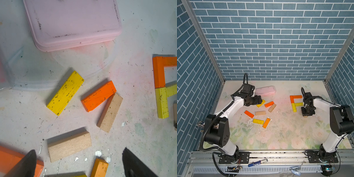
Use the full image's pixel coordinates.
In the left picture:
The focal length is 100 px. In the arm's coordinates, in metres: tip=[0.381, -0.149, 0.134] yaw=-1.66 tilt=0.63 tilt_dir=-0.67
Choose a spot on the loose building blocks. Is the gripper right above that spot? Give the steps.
Loose building blocks: pixel (65, 92)
Going straight down, the gripper lands at: (57, 123)
Error right in the picture: about 0.012 m
Error up in the picture: about 0.058 m
Picture right, in the arm's axes = (cos(yaw), sin(yaw)) = (cos(-1.66), sin(-1.66)) = (-0.089, -0.996)
Picture up, in the arm's axes = (-sin(yaw), cos(yaw)) = (0.996, -0.089)
Move = error right * picture right + error up * picture up = 0.012 * (-0.089, -0.996) + 0.058 * (0.996, -0.089) = (0.057, -0.017) m
Target = tip + move = (0.381, -0.149) + (0.057, -0.017) = (0.438, -0.166) m
Distance to move = sqrt(0.057^2 + (-0.017)^2) = 0.059 m
Lined up (within 0.02 m)? 0.059 >= 0.02, so no
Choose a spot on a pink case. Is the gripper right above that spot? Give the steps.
Pink case: pixel (72, 23)
Going straight down, the gripper lands at: (57, 123)
Error right in the picture: about 0.020 m
Error up in the picture: about 0.181 m
Picture right, in the arm's axes = (cos(yaw), sin(yaw)) = (cos(-1.66), sin(-1.66)) = (-0.089, -0.996)
Picture up, in the arm's axes = (-sin(yaw), cos(yaw)) = (0.996, -0.089)
Move = error right * picture right + error up * picture up = 0.020 * (-0.089, -0.996) + 0.181 * (0.996, -0.089) = (0.178, -0.036) m
Target = tip + move = (0.381, -0.149) + (0.178, -0.036) = (0.559, -0.185) m
Distance to move = sqrt(0.178^2 + (-0.036)^2) = 0.182 m
Lined up (within 0.02 m)? 0.182 >= 0.02, so no
